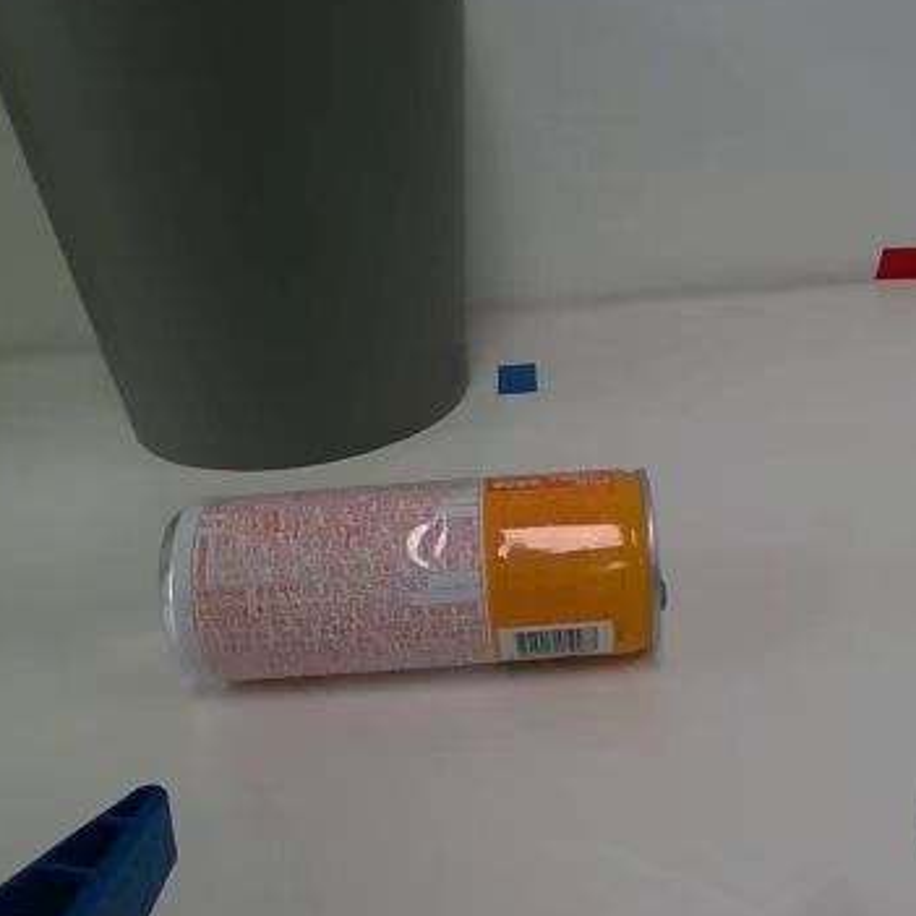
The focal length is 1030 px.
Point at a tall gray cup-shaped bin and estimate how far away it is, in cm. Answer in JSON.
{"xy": [244, 116], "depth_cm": 34.8}
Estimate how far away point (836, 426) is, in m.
0.432
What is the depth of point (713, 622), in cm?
31.2
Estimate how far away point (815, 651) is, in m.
0.297
